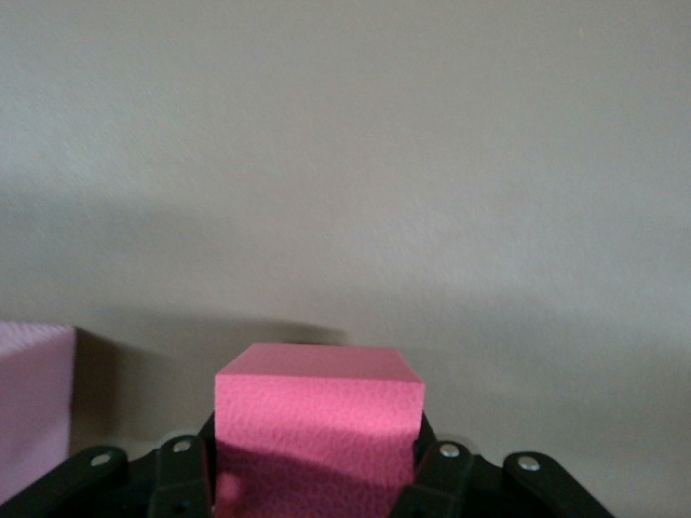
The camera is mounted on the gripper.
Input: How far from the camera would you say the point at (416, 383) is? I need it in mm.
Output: Depth: 118 mm.
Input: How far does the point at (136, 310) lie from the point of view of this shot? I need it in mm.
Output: The camera is 191 mm from the point at (136, 310).
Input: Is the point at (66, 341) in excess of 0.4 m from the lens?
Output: no
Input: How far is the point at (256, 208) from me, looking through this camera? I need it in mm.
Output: I'd estimate 196 mm.
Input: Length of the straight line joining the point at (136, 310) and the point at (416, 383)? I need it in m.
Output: Approximately 0.138 m.
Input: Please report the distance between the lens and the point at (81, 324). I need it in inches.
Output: About 7.4 in.
